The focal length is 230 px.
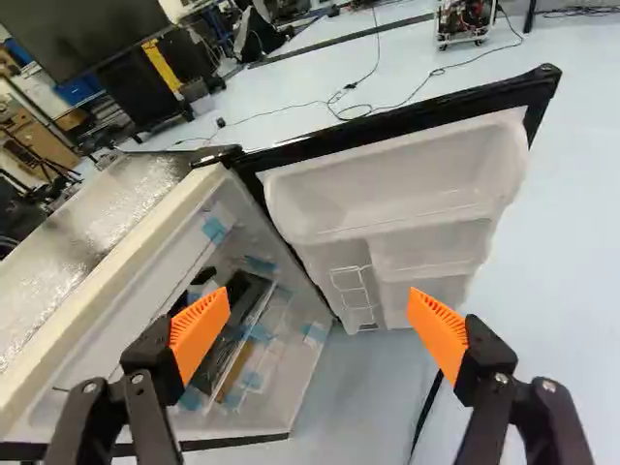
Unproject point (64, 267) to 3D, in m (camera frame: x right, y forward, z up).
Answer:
(-0.375, 0.328, -0.037)

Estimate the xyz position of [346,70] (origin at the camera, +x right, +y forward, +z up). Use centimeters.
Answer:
(31.5, 271.7, 204.9)

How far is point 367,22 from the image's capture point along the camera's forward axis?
12.164 feet

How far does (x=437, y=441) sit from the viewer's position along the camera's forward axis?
0.680m

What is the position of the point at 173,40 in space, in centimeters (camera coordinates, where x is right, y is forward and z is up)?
(-206.6, 317.0, 286.6)

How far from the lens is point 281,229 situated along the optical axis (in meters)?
0.409

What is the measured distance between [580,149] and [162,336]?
1.839 m

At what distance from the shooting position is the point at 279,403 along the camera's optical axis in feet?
2.650

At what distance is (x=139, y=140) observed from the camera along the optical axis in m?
3.371

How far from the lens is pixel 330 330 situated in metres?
0.946

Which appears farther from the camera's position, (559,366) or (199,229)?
(559,366)

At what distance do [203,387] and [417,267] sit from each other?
23.89 inches

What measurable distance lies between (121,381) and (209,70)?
4.783 metres

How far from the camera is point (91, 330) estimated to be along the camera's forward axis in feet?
0.895

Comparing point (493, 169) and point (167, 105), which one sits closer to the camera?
point (493, 169)

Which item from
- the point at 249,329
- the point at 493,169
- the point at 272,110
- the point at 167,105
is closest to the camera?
the point at 493,169

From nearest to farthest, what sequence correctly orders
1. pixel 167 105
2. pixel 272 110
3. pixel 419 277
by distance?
pixel 419 277 → pixel 272 110 → pixel 167 105

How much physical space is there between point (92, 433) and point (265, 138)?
2.452m

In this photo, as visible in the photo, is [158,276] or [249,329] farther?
[249,329]

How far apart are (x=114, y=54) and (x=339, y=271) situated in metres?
4.000

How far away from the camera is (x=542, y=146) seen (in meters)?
1.229

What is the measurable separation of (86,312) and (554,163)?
1.784 m

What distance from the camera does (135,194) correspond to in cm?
40.4
